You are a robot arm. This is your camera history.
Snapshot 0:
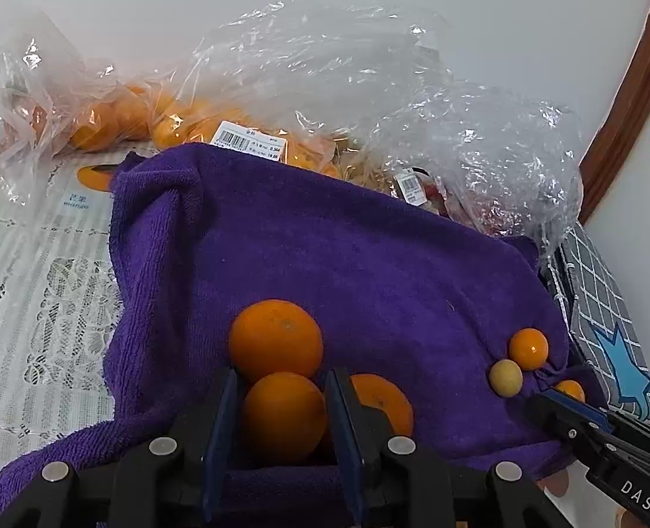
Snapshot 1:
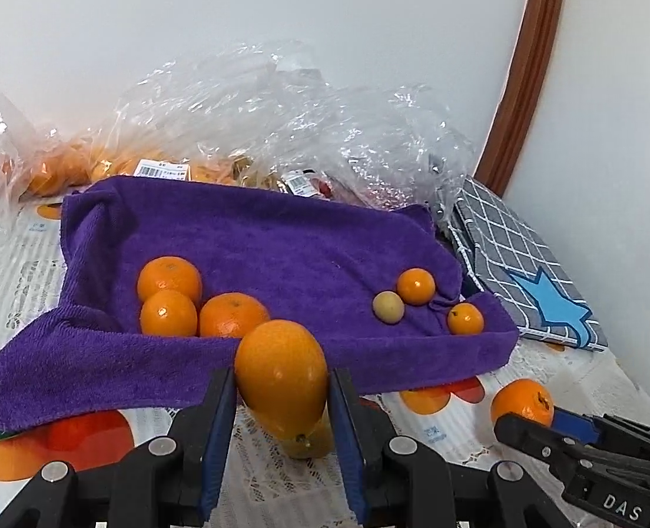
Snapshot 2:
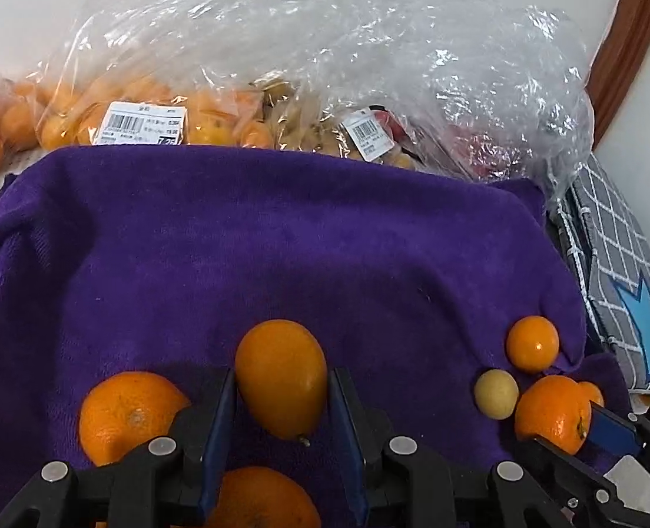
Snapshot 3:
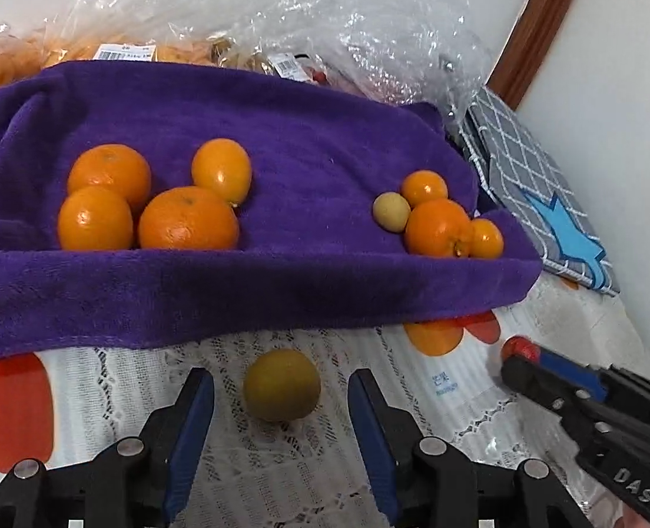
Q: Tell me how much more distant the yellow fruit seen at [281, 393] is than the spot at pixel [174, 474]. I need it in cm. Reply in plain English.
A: About 5 centimeters further away.
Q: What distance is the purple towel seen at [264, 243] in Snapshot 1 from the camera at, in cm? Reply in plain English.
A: It's about 33 centimeters away.
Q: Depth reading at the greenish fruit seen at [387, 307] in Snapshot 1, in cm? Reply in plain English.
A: Maybe 27 centimeters.
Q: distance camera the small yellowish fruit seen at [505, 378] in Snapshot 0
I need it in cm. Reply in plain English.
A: Approximately 21 centimeters.
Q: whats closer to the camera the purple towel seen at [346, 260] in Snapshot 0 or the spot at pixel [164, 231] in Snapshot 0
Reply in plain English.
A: The closer one is the spot at pixel [164, 231] in Snapshot 0.
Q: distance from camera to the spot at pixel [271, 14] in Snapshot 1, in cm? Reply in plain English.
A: 40 centimeters, roughly.
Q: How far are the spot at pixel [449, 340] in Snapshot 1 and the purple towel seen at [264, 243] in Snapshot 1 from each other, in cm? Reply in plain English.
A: roughly 19 centimeters
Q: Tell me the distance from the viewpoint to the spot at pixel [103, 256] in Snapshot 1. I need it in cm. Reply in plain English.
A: Roughly 21 centimeters from the viewpoint.
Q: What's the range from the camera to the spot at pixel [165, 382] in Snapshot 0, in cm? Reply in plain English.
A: Maybe 12 centimeters.
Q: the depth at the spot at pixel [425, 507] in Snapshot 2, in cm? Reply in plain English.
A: Close to 6 centimeters.
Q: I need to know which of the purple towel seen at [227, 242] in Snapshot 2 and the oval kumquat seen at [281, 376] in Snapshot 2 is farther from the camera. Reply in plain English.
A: The purple towel lies farther out.
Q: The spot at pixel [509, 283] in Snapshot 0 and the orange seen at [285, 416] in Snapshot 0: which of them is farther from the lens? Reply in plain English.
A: The spot at pixel [509, 283] in Snapshot 0, I'd say.
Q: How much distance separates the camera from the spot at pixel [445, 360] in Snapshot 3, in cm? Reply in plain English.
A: Its depth is about 18 centimeters.
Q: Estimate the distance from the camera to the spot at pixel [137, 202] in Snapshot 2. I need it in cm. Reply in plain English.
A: It's about 17 centimeters away.
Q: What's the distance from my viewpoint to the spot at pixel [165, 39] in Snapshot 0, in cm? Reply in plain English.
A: About 28 centimeters from the camera.
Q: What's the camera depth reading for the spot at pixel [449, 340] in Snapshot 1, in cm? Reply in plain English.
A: The depth is 23 centimeters.
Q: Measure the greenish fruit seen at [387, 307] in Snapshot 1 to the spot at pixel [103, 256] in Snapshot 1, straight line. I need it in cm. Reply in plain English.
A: That's roughly 21 centimeters.
